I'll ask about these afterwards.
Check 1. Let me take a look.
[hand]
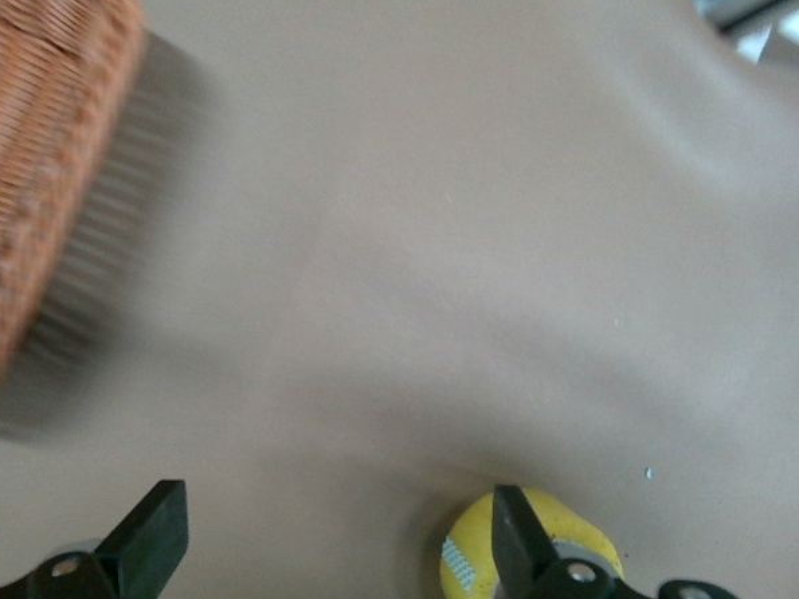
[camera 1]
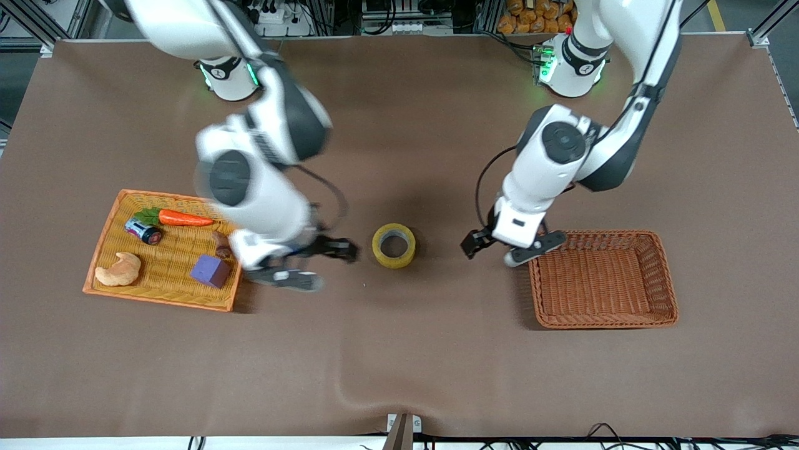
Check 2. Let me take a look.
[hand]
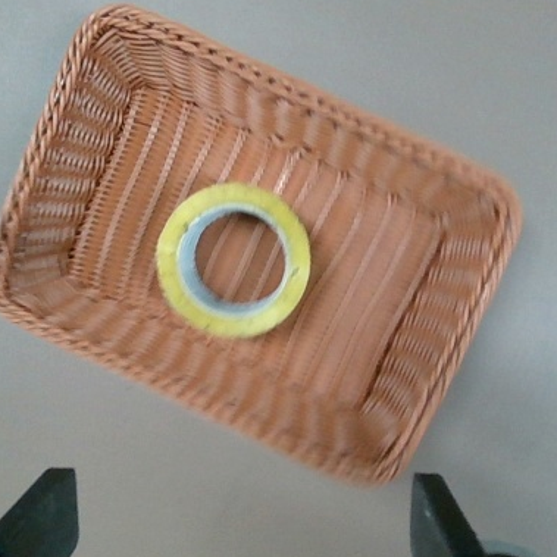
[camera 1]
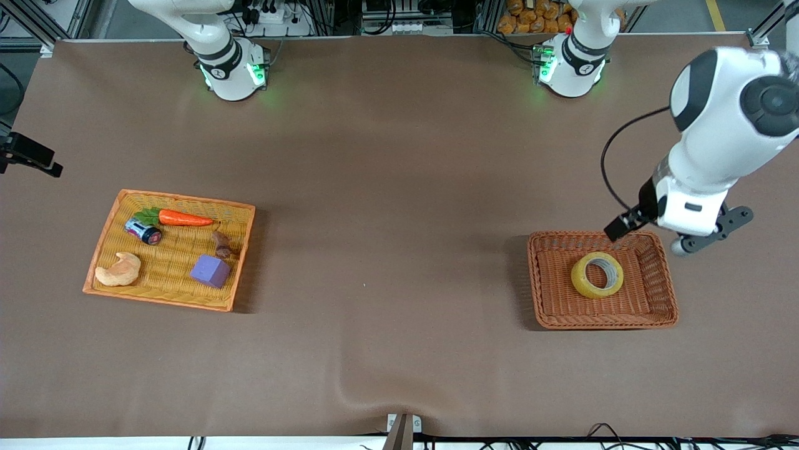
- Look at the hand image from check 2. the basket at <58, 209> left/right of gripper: Left.
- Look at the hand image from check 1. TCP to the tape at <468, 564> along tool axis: 14.9 centimetres.
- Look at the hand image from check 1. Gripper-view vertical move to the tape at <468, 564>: Down.
